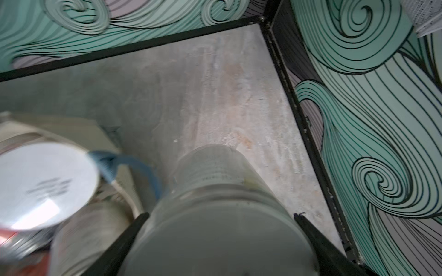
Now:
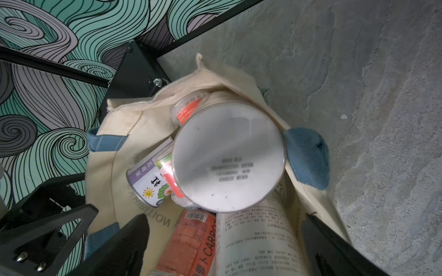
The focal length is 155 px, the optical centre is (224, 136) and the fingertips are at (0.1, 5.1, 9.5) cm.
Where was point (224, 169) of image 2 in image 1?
[41, 190]
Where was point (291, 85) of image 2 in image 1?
[139, 123]
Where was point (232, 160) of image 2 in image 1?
[49, 181]
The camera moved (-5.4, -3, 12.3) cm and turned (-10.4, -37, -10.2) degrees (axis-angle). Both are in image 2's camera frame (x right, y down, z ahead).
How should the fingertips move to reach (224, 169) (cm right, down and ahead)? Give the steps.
In image 1: (41, 190)
Lens distortion: small
Without the rotation = (41, 190) rotated by (10.4, 37, 10.2) degrees = (189, 133)
Parallax in y = 133 - 169 = -36 px
Pixels from centre = 133 - 136 = -3 px
Depth = (focal length · move down - pixels from centre · move ahead) / parallax = (155 · (-3) - (-3) · 12.3) / (-36) = (-465 - (-36.9)) / (-36) = -428.1 / (-36) = 11.9 cm
Right of the camera = (x - centre x) · depth / focal length = (224 - 224) · 11.9 / 155 = 0.0 cm
Down from the camera = (y - centre y) · depth / focal length = (169 - 136) · 11.9 / 155 = 2.5 cm
From the fingertips = (right, down, depth) - fingertips = (0.0, 2.5, 11.9) - (0.1, 5.1, 9.5) = (-0.1, -2.6, 2.4) cm
Between the fingers? no
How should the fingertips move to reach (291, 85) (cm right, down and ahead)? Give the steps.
In image 1: (139, 123)
Lens distortion: small
Without the rotation = (139, 123) rotated by (10.4, 37, 10.2) degrees = (251, 91)
Parallax in x = 251 - 291 = -40 px
Pixels from centre = 251 - 224 = 27 px
Depth = (focal length · move right - pixels from centre · move ahead) / parallax = (155 · (-5.4) - 27 · 12.3) / (-40) = (-837 - 332.1) / (-40) = -1169.1 / (-40) = 29.2 cm
Right of the camera ≈ 12.5 cm
Down from the camera ≈ -8.9 cm
From the fingertips = (right, down, depth) - fingertips = (12.5, -8.9, 29.2) - (0.1, 5.1, 9.5) = (12.4, -14.0, 19.7) cm
Between the fingers? no
